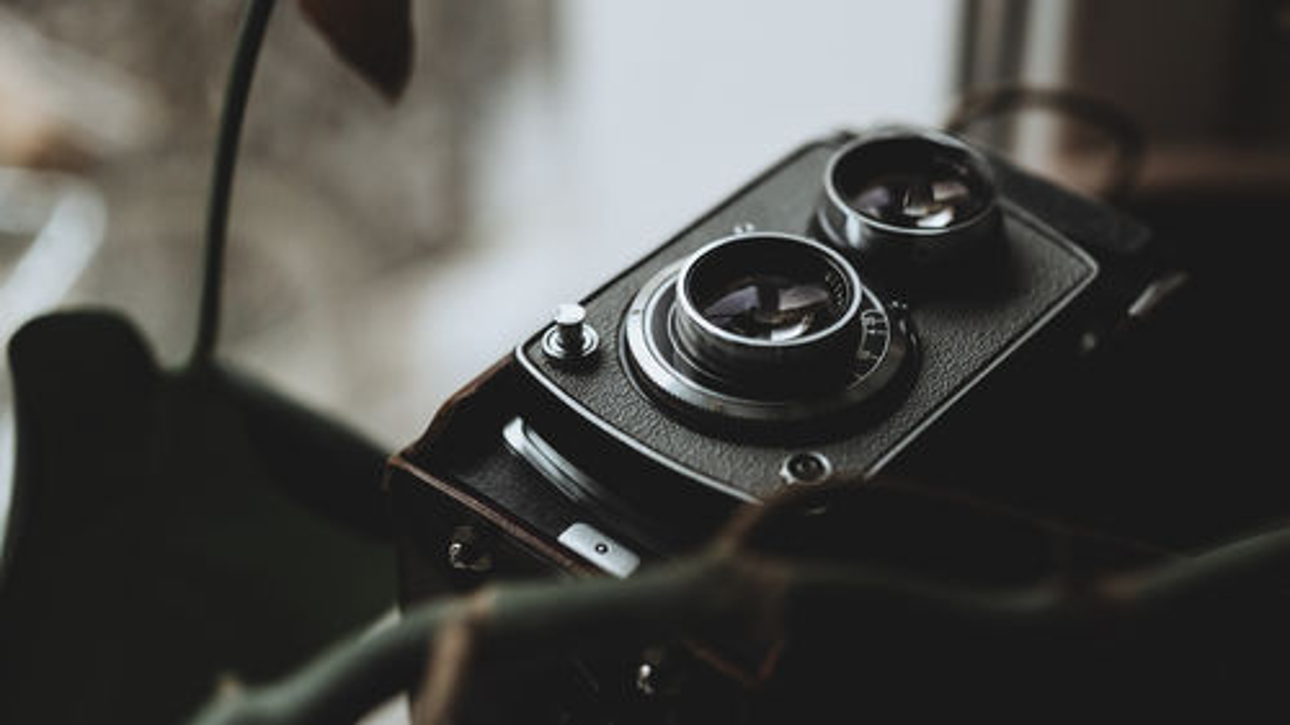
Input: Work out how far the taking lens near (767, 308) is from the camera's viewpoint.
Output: approximately 39.9 centimeters
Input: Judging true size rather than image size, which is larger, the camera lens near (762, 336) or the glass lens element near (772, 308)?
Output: the camera lens
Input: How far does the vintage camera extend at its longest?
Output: approximately 13.6 centimeters
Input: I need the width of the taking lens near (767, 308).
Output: approximately 3.1 centimeters
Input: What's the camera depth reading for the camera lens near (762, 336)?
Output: approximately 39.5 centimeters
